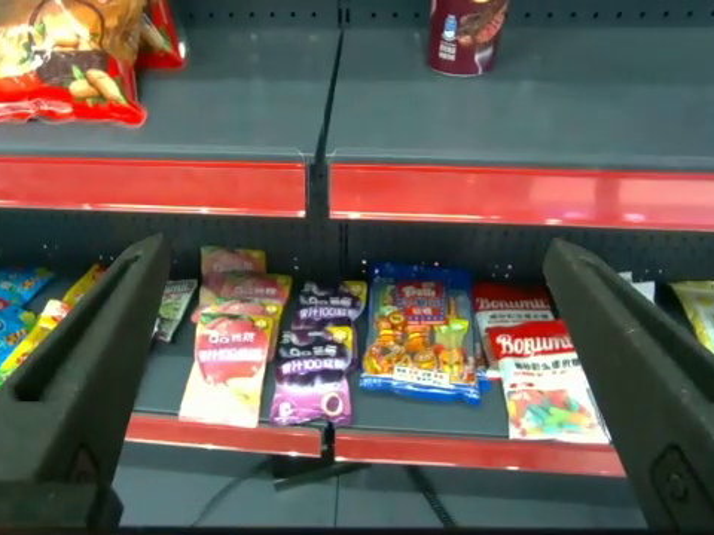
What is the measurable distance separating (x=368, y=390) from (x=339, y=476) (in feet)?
1.281

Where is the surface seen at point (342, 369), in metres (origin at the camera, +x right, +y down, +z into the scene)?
(-0.020, 0.144, 0.671)

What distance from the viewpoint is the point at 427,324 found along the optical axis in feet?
2.315

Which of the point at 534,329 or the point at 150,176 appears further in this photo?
the point at 534,329

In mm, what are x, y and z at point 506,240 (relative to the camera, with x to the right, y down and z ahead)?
(229, -40, 762)

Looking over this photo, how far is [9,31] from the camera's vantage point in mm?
389

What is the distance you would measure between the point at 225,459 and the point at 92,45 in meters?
0.826

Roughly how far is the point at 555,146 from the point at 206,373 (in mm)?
519

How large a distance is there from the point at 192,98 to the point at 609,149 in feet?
1.123

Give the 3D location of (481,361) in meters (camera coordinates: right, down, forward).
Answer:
(0.173, 0.134, 0.685)

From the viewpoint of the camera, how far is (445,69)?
463 millimetres

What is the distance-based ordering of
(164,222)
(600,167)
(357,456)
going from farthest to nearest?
(164,222)
(357,456)
(600,167)

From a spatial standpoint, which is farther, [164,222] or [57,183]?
[164,222]

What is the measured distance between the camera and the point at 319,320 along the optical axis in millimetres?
730

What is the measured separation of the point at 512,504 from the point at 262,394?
1.897 ft

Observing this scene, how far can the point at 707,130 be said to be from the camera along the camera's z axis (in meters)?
0.383

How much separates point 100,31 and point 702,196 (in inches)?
18.70

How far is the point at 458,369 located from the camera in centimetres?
66.0

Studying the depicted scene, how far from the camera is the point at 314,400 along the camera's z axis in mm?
636

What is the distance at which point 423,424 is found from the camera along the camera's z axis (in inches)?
24.94

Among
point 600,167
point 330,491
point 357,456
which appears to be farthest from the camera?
point 330,491

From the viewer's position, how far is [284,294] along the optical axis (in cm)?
75.9
